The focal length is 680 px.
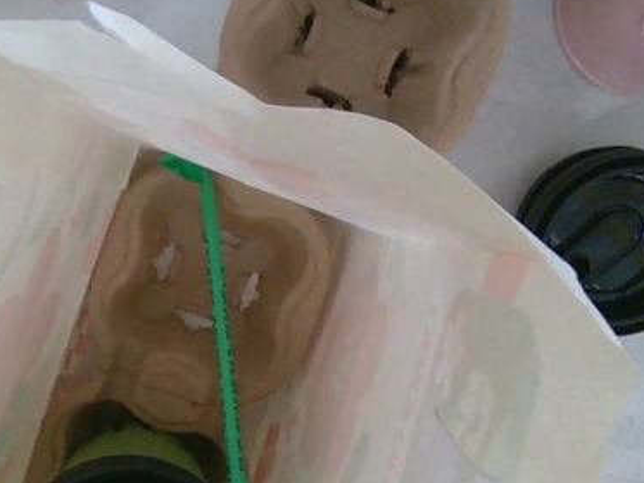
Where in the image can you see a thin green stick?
(233,447)

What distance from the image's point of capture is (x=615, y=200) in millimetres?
352

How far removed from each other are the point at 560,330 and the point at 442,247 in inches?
2.93

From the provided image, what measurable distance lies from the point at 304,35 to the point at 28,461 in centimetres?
23.3

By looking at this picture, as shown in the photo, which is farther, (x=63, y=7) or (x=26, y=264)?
(x=63, y=7)

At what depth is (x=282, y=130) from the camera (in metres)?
0.11

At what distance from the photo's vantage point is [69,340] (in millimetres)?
298

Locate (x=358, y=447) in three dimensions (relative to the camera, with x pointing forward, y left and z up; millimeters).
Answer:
(215, -11, -66)

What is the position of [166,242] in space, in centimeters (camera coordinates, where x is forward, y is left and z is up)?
(33.8, 7.9, 0.0)

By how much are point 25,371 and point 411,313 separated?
0.16 metres

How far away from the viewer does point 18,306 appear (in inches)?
7.97

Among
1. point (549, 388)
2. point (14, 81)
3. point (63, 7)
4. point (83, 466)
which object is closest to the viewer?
point (549, 388)

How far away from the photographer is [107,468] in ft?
0.78

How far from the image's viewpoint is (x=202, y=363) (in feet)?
1.04

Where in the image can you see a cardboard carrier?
(206, 276)

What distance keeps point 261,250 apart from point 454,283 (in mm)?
190

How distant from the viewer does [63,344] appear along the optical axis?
292 millimetres

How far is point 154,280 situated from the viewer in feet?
1.11

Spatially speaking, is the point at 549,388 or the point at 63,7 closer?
the point at 549,388
